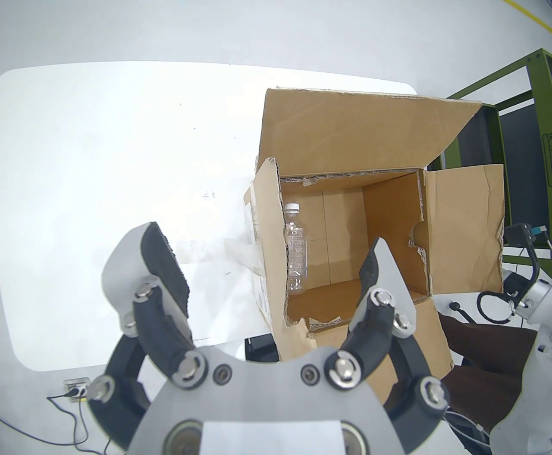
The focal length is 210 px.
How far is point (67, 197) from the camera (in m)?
0.361
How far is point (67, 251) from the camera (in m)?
0.363
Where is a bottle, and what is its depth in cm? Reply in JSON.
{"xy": [296, 239], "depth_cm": 42.5}
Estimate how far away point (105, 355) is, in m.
0.381
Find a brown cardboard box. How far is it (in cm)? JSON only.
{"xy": [351, 157], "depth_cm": 28.8}
